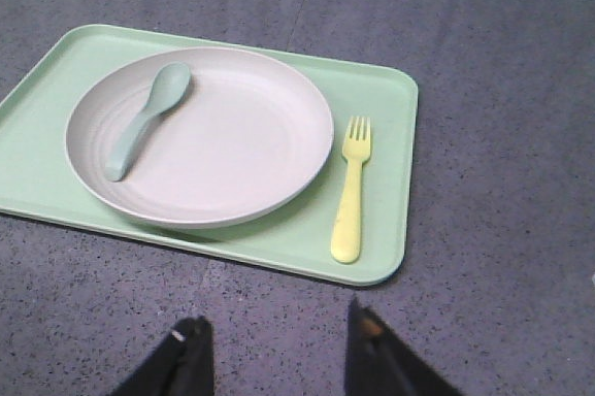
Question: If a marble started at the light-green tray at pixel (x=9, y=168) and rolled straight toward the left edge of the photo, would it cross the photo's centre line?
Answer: No

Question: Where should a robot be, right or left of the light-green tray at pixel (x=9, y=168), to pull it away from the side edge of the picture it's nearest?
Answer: Right

